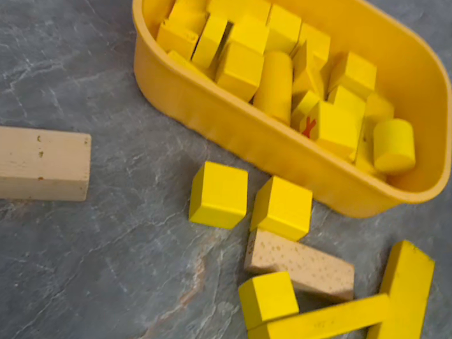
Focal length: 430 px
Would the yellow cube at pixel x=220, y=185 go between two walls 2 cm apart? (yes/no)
No.

